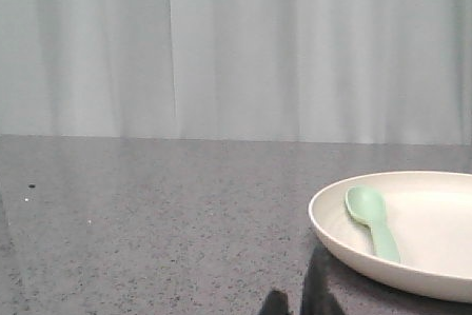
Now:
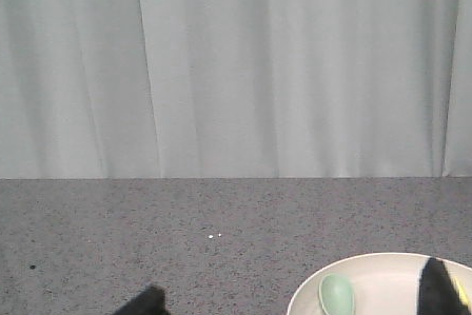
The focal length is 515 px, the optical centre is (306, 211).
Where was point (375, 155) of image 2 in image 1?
[402, 119]
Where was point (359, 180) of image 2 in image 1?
[385, 145]
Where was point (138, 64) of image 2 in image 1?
[161, 13]
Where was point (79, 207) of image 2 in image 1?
[89, 153]
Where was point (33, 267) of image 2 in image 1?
[32, 187]
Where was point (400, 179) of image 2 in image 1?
[429, 146]
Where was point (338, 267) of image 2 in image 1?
[366, 180]
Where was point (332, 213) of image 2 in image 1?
[357, 163]
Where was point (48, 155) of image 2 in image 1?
[63, 111]
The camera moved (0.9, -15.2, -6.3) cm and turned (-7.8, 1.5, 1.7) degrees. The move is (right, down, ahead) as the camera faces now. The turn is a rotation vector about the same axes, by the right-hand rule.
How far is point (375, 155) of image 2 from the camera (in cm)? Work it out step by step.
Match in image 1: (402, 119)
Lens distortion: small
With the camera's turn undone = (402, 119) rotated by (7.8, -1.5, -1.7) degrees = (387, 42)
Disparity in y = 42 - 155 = -113 px
Pixels from centre = 42 - 211 = -169 px
Depth = (focal length * move down - pixels from centre * move ahead) / disparity = (515 * (-15.2) - (-169) * (-6.3)) / (-113) = (-7828 - 1064.7) / (-113) = -8892.7 / (-113) = 78.7 cm
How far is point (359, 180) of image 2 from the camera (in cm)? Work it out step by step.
Match in image 1: (385, 145)
Lens distortion: small
With the camera's turn undone = (385, 145) rotated by (7.8, -1.5, -1.7) degrees = (370, 70)
Disparity in y = 70 - 180 = -110 px
Pixels from centre = 70 - 211 = -141 px
Depth = (focal length * move down - pixels from centre * move ahead) / disparity = (515 * (-15.2) - (-141) * (-6.3)) / (-110) = (-7828 - 888.3) / (-110) = -8716.3 / (-110) = 79.2 cm
